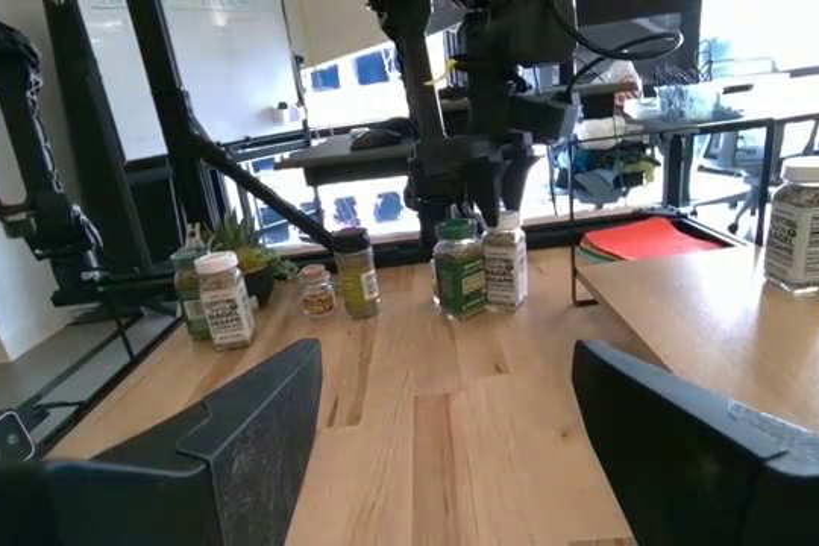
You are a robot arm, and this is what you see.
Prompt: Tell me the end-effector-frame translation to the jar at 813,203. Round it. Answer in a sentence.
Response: It's 12 inches right, 1 inch down and 11 inches forward in the gripper's frame.

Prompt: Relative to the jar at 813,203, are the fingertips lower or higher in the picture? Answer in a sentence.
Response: In the picture, the fingertips appear lower than the jar at 813,203.

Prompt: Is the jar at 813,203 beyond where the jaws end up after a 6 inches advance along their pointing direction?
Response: Yes.

